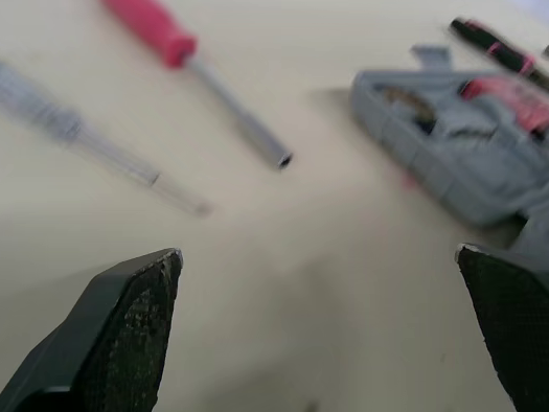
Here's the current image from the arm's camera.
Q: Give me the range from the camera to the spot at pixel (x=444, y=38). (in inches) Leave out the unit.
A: 17
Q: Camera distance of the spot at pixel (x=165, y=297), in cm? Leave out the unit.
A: 9
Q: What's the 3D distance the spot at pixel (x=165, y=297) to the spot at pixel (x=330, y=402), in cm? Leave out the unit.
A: 6
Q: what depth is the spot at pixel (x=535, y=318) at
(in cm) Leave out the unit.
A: 7
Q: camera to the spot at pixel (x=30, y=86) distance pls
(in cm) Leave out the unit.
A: 16
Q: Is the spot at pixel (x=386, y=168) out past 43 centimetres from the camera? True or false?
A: False
